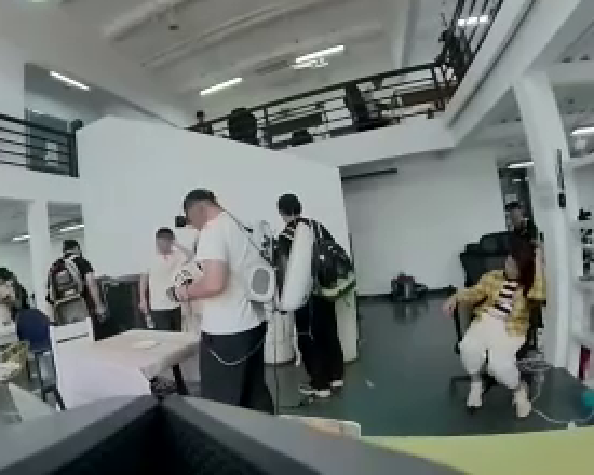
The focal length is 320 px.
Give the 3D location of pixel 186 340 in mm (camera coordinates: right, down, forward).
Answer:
(-678, 676, 1987)

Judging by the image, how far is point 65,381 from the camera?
152.4cm

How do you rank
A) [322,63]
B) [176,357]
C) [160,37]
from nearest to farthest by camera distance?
[176,357]
[160,37]
[322,63]

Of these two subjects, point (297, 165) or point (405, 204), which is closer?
point (297, 165)

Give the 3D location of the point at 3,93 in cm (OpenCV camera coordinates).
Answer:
(-424.2, -231.7, 335.4)

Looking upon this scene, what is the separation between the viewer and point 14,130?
3.521 metres

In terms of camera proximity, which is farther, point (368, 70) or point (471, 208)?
point (368, 70)

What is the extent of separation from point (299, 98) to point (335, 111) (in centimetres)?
72.9

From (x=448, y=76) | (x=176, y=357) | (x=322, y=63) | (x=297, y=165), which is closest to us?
(x=176, y=357)

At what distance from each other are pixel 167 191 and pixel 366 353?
3.204 m

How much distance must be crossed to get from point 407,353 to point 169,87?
8211 millimetres

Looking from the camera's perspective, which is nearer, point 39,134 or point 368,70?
point 39,134

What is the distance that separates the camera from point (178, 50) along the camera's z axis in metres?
6.743

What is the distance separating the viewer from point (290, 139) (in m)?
5.964

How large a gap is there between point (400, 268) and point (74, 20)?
7.975 metres

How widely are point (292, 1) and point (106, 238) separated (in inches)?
239.84

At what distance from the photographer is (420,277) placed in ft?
20.863

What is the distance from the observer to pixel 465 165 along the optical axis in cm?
613.2

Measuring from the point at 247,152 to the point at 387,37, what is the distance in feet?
19.792

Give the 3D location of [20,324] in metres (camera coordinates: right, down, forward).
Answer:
(-2.976, 1.037, 2.680)

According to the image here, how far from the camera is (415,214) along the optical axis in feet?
20.735

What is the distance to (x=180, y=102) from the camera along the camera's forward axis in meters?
8.458

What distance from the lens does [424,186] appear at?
20.565ft
